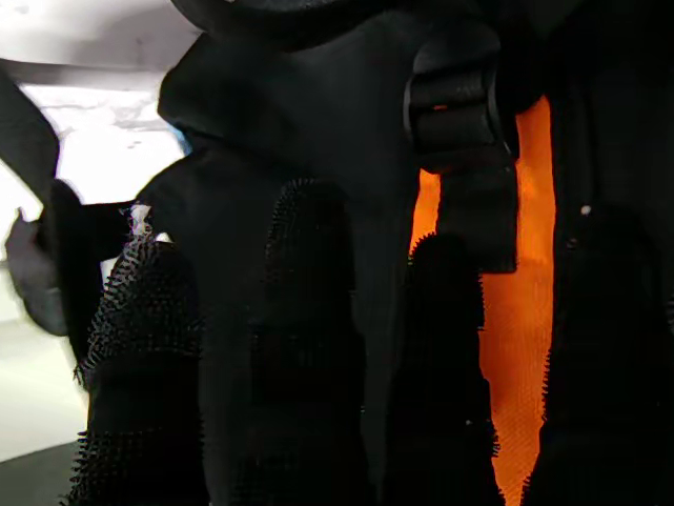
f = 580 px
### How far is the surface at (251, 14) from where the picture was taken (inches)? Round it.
9 inches

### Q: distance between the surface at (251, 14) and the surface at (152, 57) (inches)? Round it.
2 inches

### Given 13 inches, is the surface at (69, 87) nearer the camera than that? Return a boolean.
True

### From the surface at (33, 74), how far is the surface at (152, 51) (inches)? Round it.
2 inches

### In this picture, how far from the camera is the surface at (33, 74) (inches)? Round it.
9 inches

